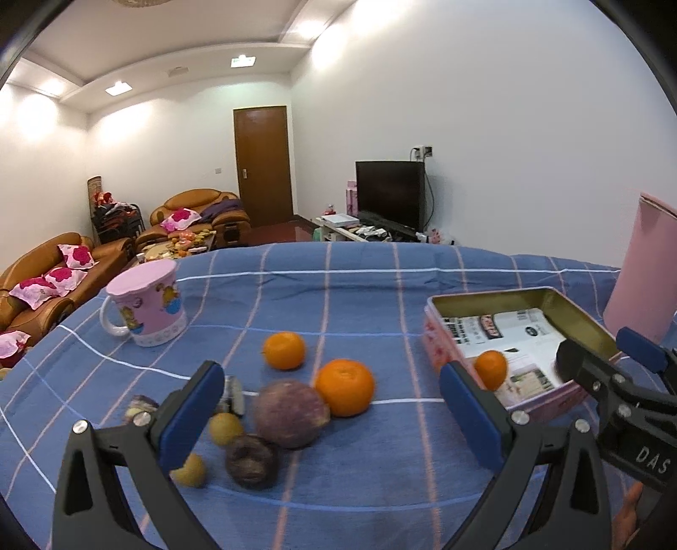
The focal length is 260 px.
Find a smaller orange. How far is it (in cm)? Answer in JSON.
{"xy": [284, 350], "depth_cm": 22.5}
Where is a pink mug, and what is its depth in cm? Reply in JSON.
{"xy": [146, 303], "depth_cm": 24.1}
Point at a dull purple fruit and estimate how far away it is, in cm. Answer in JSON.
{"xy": [291, 413], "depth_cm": 14.4}
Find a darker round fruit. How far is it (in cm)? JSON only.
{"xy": [252, 461], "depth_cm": 12.6}
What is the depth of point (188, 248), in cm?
174.0
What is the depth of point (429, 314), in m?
0.24
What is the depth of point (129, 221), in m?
2.81
